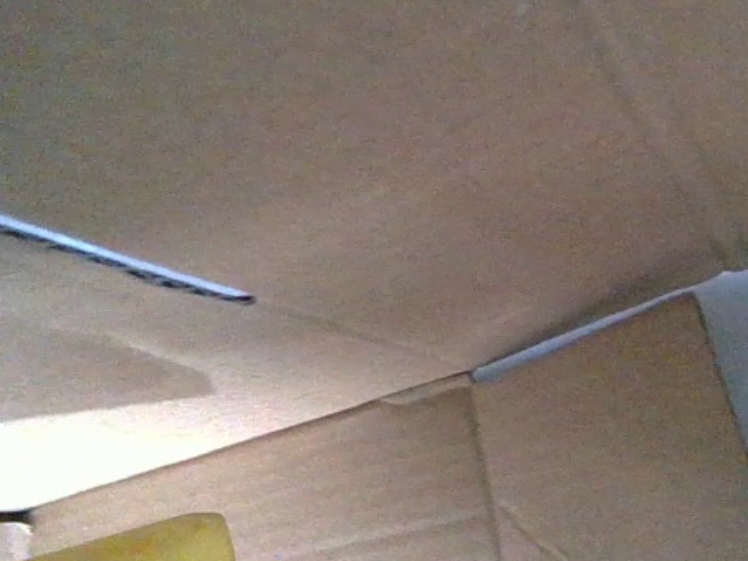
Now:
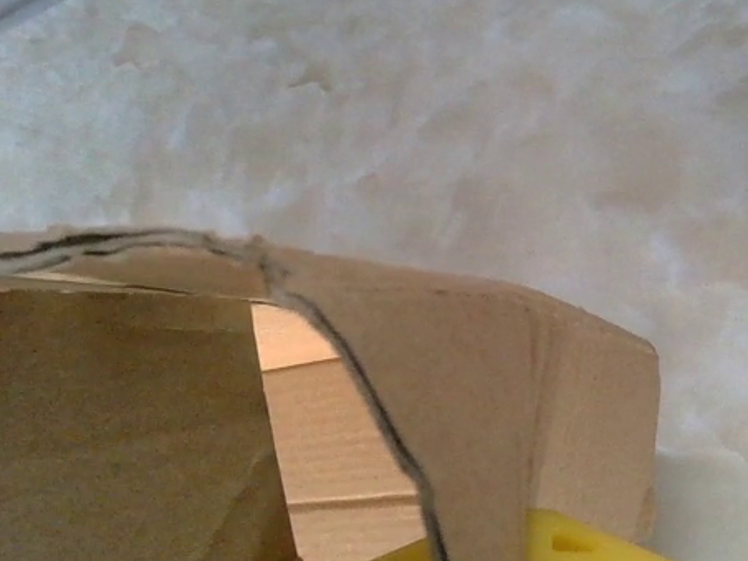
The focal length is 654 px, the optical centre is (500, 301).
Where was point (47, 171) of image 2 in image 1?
out of view
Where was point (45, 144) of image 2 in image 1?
out of view
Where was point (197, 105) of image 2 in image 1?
out of view
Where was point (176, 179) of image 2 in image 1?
out of view
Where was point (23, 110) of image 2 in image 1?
out of view
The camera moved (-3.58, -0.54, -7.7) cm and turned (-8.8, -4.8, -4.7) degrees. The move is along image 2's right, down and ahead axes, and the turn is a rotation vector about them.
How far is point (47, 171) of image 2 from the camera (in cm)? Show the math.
Match in image 1: out of view, so can't triangulate
Depth by eye ≈ 40.2 cm
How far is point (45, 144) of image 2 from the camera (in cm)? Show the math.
Match in image 1: out of view, so can't triangulate
Depth by eye ≈ 40.8 cm
